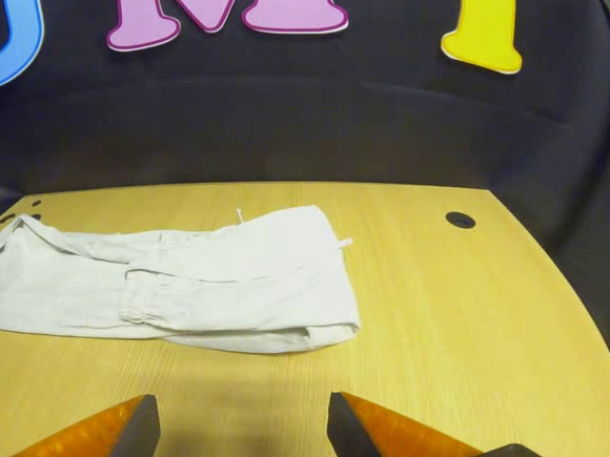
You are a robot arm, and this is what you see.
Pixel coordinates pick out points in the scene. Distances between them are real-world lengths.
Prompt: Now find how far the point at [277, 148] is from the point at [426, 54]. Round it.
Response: They're about 33 cm apart.

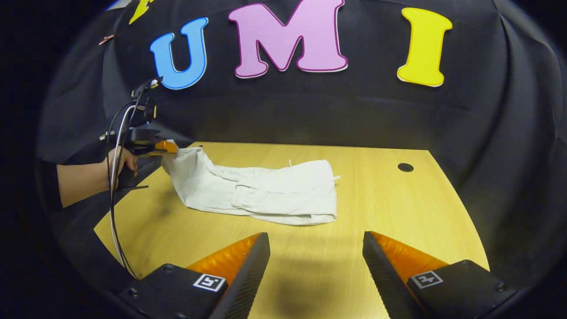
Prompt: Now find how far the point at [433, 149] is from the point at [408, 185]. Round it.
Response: They're about 26 cm apart.

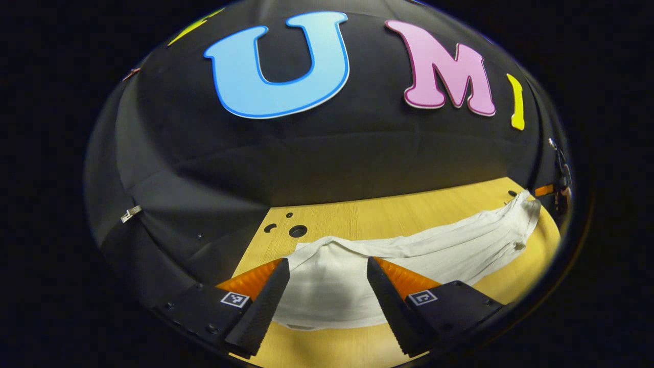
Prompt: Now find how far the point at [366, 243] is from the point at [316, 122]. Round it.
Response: They're about 34 cm apart.

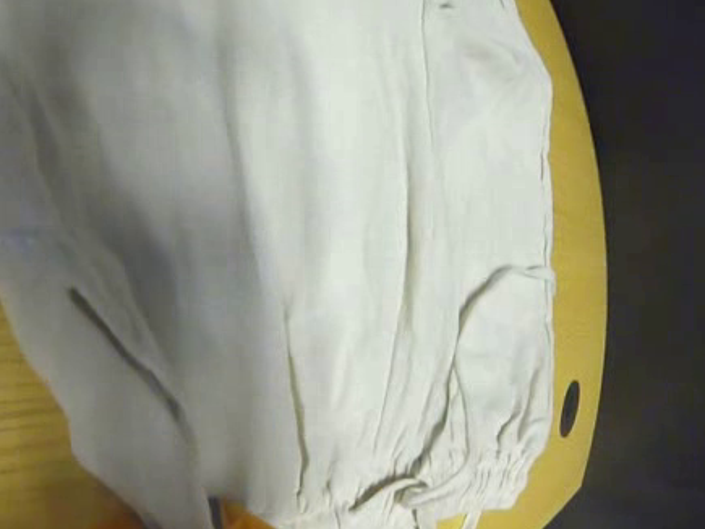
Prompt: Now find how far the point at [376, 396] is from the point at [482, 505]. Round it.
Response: They're about 15 cm apart.

